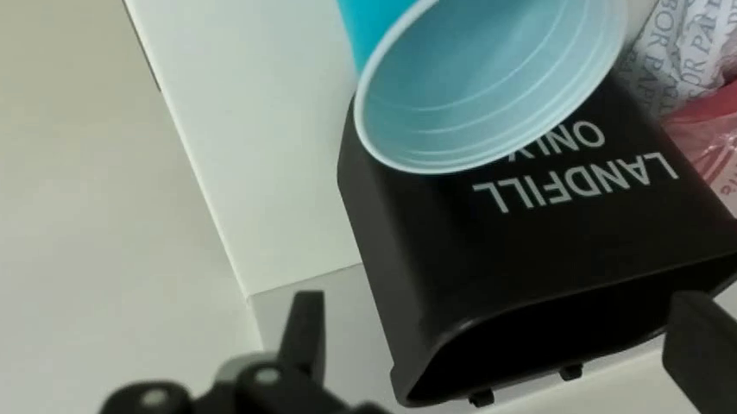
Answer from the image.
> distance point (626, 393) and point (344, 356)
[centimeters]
roughly 25.7 cm
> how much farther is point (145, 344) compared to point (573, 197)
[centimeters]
roughly 24.4 cm
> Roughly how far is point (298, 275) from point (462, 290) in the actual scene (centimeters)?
roughly 28.2 cm
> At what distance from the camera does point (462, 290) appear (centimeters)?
roughly 26.5 cm
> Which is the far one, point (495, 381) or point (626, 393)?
point (626, 393)
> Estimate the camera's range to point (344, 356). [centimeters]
roughly 52.3 cm
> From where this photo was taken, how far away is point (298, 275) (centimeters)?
roughly 52.9 cm
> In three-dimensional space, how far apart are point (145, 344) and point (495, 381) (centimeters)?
roughly 32.5 cm
